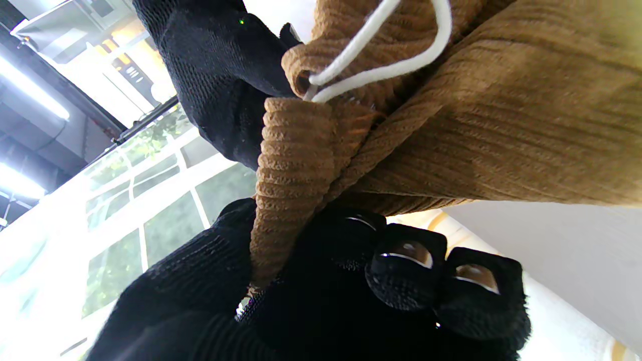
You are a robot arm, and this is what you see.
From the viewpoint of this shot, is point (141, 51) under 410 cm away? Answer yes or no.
yes

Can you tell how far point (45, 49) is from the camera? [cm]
approximately 240 cm

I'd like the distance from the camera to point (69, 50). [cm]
approximately 245 cm

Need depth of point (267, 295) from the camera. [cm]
approximately 11 cm

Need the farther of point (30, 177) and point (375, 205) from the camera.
point (30, 177)

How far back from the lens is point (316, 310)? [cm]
approximately 10 cm

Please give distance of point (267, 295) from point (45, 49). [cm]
approximately 355 cm

